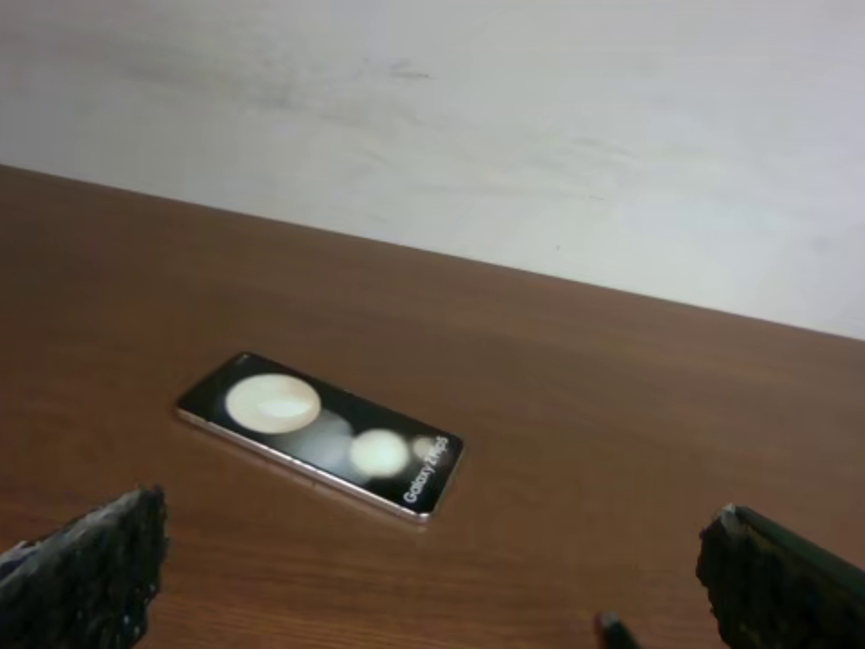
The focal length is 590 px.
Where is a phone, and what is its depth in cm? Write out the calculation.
Position in the image: (319, 429)
Edge pixels: (202, 382), (447, 483)
Apparent size = sqrt((447 - 202)^2 + (483 - 382)^2) = 265 px
True size: about 16.5 cm
Depth = focal length * true size / apparent size = 590 * 16.5 / 265 = 36.7 cm
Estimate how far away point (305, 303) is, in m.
0.481
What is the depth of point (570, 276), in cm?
64.0
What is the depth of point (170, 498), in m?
0.290
